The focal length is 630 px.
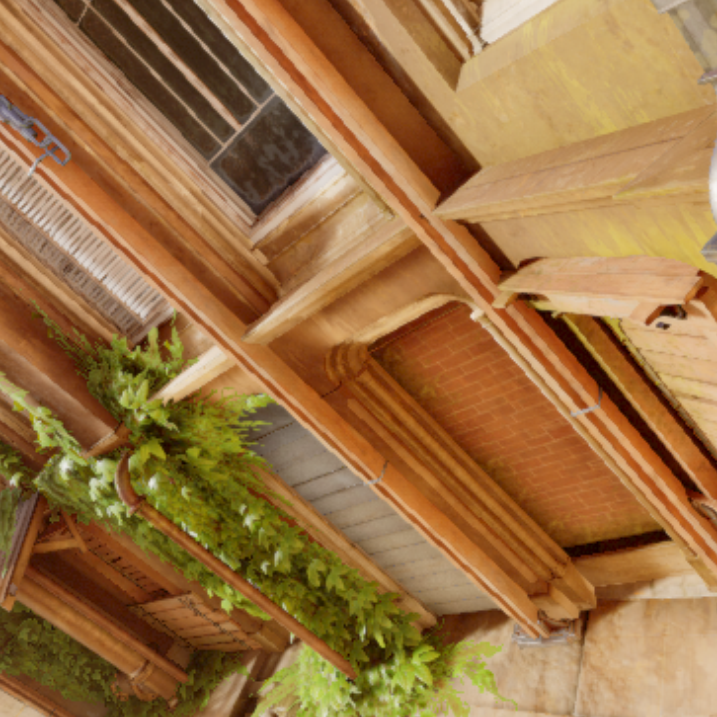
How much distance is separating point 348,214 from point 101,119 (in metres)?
2.02

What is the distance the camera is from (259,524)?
7.22 meters

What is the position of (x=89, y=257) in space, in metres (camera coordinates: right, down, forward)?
(-2.51, -0.94, 5.77)

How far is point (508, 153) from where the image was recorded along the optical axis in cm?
348

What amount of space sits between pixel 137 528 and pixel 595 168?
7.51 meters

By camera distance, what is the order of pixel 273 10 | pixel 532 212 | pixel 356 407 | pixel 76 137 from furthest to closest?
pixel 356 407, pixel 76 137, pixel 273 10, pixel 532 212

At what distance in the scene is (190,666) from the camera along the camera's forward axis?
36.6ft

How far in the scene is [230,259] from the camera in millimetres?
5217

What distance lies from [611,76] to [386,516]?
5.54 metres

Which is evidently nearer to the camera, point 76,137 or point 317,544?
point 76,137

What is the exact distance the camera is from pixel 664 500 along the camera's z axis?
16.5ft

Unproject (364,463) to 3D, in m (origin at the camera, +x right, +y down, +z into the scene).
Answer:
(0.04, 0.96, 5.87)

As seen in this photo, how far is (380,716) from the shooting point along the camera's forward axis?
25.2ft

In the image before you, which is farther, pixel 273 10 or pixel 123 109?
pixel 123 109

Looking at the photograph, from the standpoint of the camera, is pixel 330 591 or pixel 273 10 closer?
pixel 273 10

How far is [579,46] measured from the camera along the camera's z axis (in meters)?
2.52

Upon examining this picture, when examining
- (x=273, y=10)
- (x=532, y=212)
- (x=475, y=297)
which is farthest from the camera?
(x=475, y=297)

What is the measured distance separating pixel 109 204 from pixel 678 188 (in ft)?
13.9

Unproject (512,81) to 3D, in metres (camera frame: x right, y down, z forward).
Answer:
(0.72, -1.30, 2.98)

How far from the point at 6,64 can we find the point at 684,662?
24.4 feet

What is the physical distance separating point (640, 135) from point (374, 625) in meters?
6.74

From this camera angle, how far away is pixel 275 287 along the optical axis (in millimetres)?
5312

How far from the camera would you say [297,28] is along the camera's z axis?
3628 mm
